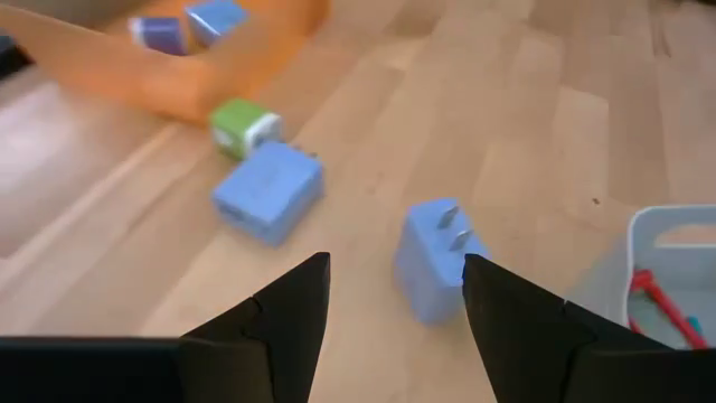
Give me the depth of the surface at x=135, y=144. No need to be exact.
~11 in.

Which is nearer to the camera, would you say: the surface at x=467, y=296 or the surface at x=396, y=189?
The surface at x=467, y=296.

Of the surface at x=210, y=259 and the surface at x=657, y=130, which lies nearer to the camera?
The surface at x=210, y=259.

Which one's nearer, the surface at x=349, y=208 or the surface at x=434, y=335?
The surface at x=434, y=335.

